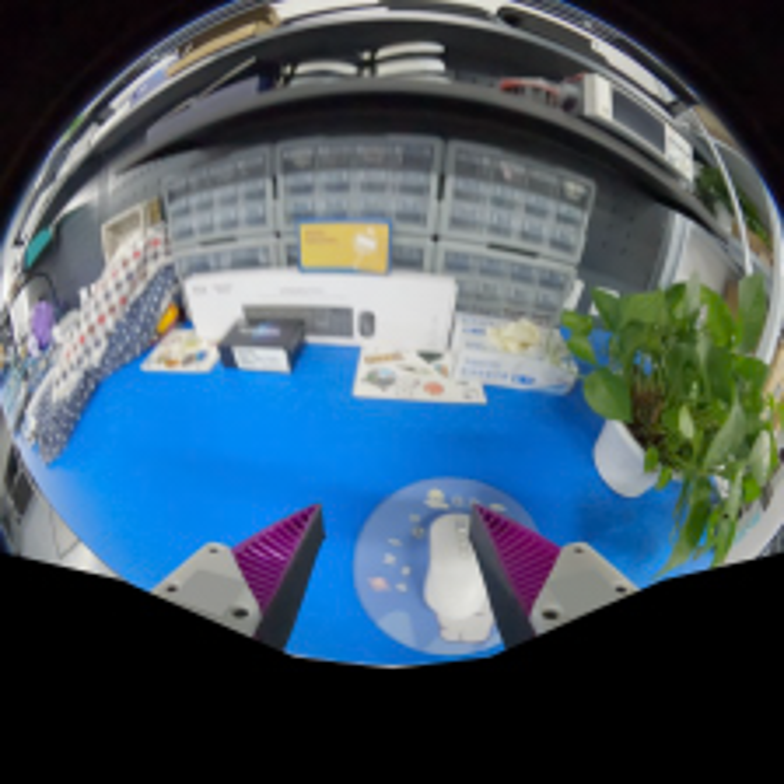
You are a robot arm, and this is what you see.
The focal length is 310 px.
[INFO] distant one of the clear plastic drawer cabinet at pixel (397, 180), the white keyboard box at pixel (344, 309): The white keyboard box
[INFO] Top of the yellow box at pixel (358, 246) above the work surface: 22 centimeters
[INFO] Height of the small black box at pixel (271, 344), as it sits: 5 centimeters
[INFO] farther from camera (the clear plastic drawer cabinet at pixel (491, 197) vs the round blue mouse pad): The clear plastic drawer cabinet
